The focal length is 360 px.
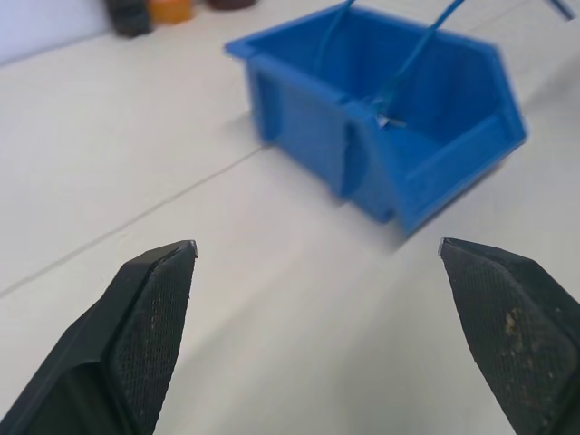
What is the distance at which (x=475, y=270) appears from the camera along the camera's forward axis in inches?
3.29

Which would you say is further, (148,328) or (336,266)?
(336,266)

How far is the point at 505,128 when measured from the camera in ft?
0.766

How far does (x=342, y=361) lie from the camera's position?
17.7 centimetres

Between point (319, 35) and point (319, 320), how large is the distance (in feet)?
0.748

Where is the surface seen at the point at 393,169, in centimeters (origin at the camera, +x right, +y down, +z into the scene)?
(5.6, -2.6, 19.2)

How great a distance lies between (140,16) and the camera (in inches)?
18.85

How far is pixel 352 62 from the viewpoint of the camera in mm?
308

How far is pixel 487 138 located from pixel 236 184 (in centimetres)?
17.6

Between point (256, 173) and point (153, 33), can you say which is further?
point (153, 33)

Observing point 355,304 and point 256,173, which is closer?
point 355,304

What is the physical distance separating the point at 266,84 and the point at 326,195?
8.9 centimetres

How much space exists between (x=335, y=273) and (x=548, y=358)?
156 millimetres

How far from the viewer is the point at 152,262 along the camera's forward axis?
0.258 ft

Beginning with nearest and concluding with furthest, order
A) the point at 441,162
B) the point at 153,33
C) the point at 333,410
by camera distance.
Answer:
the point at 333,410 → the point at 441,162 → the point at 153,33

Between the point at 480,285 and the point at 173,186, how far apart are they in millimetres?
242

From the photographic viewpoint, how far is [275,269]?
219 mm

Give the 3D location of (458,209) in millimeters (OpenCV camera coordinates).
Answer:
(115, -6, 243)

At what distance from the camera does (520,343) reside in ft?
0.219

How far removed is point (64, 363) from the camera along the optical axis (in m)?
0.056

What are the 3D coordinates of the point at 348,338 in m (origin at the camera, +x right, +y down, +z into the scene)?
(0.030, 0.062, 0.185)

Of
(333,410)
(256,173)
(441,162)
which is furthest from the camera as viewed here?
(256,173)

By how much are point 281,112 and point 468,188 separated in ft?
0.480
